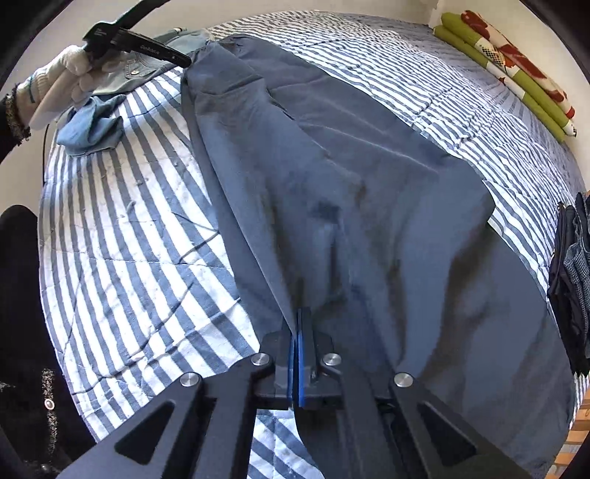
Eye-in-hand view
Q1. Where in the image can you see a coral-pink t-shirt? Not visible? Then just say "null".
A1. null

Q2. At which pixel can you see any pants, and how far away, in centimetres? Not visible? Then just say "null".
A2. <350, 184>, 13.8 cm

